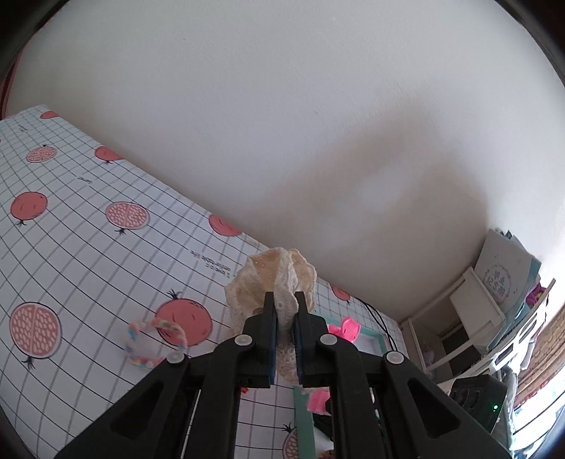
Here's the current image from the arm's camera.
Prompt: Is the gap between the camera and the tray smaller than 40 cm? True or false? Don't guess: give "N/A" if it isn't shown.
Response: true

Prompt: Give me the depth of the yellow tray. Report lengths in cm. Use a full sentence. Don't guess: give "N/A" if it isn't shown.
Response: N/A

